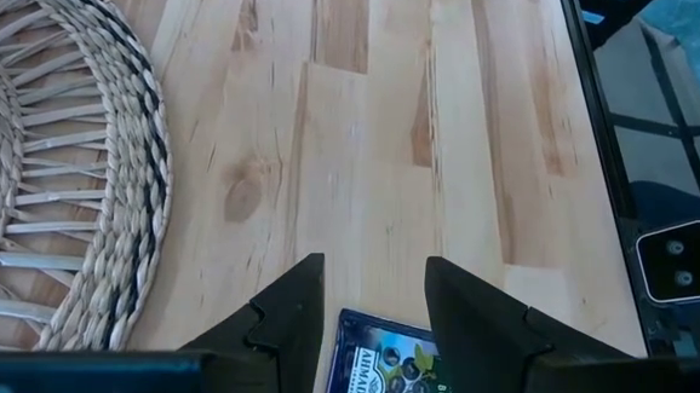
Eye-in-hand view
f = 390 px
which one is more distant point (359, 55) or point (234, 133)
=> point (359, 55)
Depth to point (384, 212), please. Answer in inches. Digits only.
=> 8.8
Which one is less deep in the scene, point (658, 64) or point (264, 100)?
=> point (264, 100)
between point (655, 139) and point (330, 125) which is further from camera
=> point (655, 139)
